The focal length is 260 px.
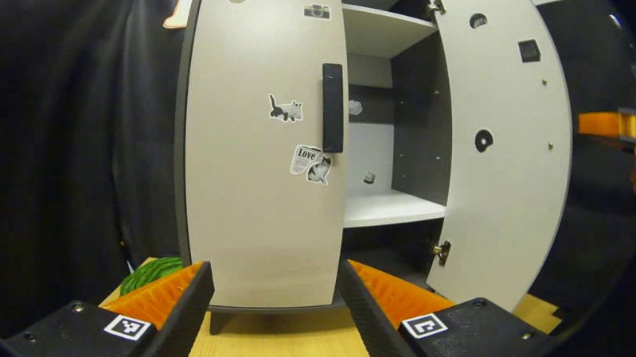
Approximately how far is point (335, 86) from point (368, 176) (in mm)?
398

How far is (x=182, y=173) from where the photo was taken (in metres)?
0.336

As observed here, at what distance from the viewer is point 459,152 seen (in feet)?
1.468

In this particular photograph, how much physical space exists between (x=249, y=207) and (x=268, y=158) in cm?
9.0

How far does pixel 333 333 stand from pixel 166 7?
1.277m

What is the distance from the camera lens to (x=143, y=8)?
0.580m

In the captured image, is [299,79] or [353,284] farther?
[299,79]

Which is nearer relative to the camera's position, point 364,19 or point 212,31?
point 212,31

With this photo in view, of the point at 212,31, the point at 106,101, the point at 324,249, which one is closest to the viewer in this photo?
the point at 212,31

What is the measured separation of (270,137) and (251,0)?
27.2 cm

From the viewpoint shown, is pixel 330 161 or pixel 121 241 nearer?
pixel 330 161

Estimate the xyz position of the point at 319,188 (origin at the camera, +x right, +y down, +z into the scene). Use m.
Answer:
(0.003, 0.017, 0.392)

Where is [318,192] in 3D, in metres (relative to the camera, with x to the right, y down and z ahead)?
(0.002, 0.025, 0.393)

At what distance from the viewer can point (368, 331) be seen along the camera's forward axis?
0.095 meters

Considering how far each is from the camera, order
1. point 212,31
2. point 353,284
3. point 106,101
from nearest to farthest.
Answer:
point 353,284 < point 212,31 < point 106,101

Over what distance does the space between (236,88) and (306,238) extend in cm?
28.8

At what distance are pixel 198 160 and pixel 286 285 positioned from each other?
0.284m

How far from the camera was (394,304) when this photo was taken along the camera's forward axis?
10.1cm

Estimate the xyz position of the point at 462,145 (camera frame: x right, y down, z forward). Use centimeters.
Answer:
(28.4, -6.4, 43.7)

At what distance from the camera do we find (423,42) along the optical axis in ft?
1.632

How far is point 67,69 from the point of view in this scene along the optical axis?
1.160ft

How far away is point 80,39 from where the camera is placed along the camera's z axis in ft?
1.193

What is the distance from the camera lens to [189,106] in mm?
323
